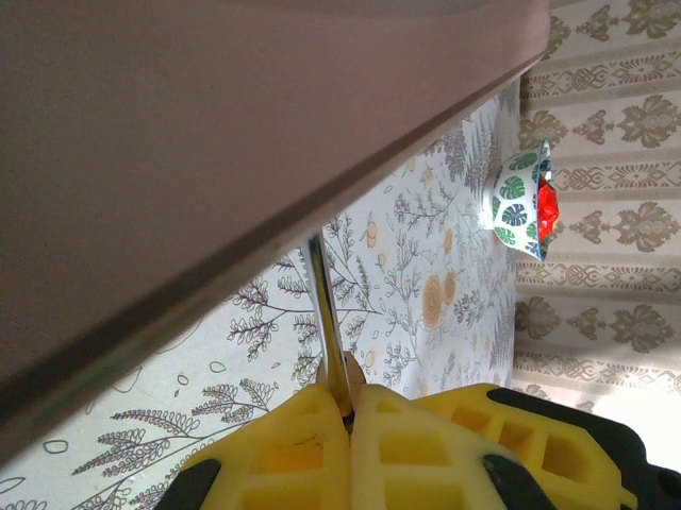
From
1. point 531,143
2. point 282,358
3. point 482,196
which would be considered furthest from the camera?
point 531,143

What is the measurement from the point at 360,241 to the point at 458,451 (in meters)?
0.150

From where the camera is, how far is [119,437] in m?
0.108

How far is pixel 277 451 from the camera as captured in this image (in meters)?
0.072

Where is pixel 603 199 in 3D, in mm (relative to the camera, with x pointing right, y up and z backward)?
(368, 80, -582)

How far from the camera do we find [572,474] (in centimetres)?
10.4

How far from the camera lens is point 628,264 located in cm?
57.0

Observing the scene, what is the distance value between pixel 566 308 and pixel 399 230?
0.481 m

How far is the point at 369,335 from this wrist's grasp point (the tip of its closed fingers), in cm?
13.1

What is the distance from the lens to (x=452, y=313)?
349 mm

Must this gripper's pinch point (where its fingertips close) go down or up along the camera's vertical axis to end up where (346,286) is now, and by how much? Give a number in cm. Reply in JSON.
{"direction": "up", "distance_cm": 1.9}

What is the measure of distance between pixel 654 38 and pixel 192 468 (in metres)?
0.719

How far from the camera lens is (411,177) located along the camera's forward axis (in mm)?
263

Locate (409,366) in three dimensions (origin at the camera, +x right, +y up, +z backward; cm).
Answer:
(4.3, -7.3, -27.2)

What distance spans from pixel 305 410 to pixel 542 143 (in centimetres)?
39.7

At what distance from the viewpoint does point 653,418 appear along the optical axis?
56.2 centimetres

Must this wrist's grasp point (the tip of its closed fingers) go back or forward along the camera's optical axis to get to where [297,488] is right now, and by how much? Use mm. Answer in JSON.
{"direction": "back", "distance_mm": 37}

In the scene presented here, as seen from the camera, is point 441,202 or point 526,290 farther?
point 526,290

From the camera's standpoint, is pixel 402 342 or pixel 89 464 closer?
pixel 89 464

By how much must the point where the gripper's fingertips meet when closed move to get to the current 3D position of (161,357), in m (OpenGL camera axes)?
(-0.054, 0.005, -0.023)

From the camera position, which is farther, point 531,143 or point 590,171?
point 531,143

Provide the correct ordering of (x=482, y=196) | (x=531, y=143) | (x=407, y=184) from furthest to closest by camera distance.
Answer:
(x=531, y=143), (x=482, y=196), (x=407, y=184)

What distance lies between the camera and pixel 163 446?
0.118m

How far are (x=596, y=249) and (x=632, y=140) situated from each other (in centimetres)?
15.4

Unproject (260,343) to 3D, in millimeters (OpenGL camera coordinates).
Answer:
(-31, -32, -152)

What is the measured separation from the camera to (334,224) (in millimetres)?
191

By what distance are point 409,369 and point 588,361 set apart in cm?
46.4
